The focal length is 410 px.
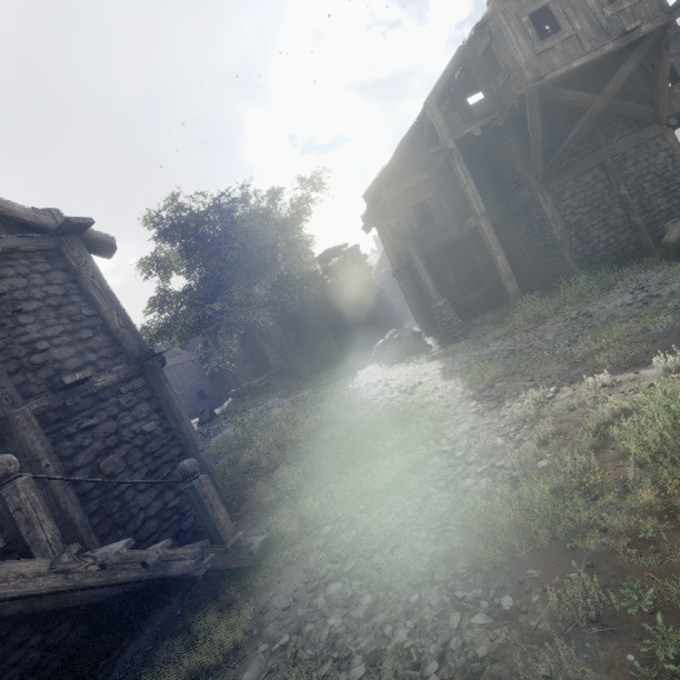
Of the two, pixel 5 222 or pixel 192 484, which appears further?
pixel 5 222

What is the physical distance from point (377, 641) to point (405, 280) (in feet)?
55.6

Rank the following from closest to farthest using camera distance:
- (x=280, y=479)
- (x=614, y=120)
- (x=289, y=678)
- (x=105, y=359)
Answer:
(x=289, y=678)
(x=105, y=359)
(x=280, y=479)
(x=614, y=120)

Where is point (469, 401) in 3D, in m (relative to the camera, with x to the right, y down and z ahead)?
(2.73, 1.29, 8.57)

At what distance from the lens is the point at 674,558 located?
3081 millimetres

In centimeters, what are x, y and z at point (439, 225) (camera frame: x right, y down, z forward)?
(424, -489, 1708)

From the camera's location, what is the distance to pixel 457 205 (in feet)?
55.7

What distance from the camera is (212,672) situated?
459 centimetres

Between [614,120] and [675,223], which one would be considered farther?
[614,120]

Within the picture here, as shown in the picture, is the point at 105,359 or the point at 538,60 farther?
the point at 538,60

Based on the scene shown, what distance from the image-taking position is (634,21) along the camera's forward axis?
11.7 metres

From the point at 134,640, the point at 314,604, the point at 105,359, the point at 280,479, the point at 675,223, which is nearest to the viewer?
the point at 314,604

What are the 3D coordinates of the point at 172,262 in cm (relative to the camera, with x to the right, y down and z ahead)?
(-684, -322, 1727)

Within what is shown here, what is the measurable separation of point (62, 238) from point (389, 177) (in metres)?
12.5

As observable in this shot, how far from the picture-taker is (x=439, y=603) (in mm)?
3876

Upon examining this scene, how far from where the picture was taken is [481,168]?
1675 cm

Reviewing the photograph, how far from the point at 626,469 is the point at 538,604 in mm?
1647

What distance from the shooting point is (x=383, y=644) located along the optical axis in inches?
148

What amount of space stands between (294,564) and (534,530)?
3.34 meters

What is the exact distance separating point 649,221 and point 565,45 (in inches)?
263

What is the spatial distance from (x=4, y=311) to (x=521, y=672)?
27.8ft

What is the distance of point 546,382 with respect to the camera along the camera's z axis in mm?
7441

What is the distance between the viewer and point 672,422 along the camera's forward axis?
4.02 metres
